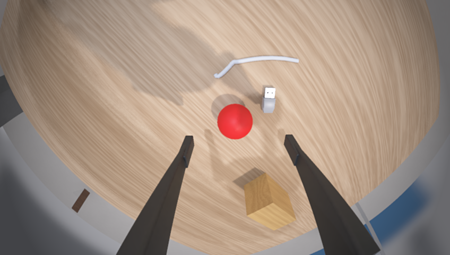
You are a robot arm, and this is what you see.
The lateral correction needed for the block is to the right.
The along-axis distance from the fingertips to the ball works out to 0.024 m.
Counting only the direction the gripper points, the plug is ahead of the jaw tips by 0.054 m.
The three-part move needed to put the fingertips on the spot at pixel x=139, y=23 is 0.113 m left, 0.115 m up and 0.061 m forward.
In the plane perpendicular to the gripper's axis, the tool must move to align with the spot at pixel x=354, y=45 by 0.156 m right and 0.102 m up.
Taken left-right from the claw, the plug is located 0.036 m right.
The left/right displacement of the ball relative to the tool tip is 0.004 m left.
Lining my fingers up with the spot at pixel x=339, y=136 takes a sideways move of 0.165 m right.
